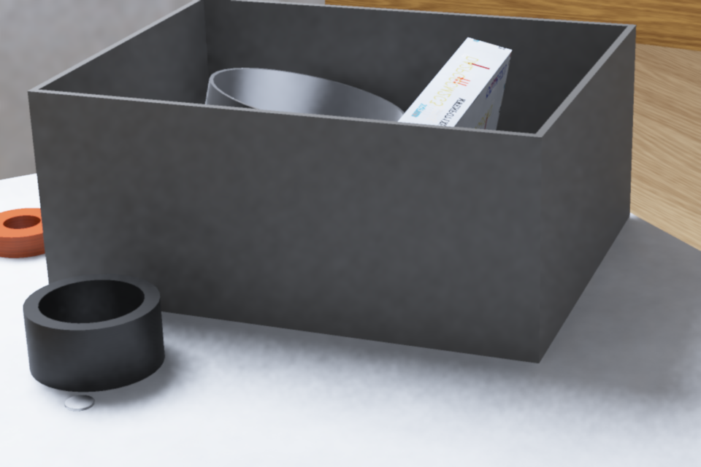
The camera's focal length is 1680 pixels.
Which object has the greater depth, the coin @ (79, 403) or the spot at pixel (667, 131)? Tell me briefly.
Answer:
The farther one is the spot at pixel (667, 131).
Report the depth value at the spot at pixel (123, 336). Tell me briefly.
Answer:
The depth is 1.17 meters.
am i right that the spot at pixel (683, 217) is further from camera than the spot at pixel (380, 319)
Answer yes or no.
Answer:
Yes
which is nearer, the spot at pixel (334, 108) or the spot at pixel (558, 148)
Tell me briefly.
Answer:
The spot at pixel (558, 148) is closer to the camera.
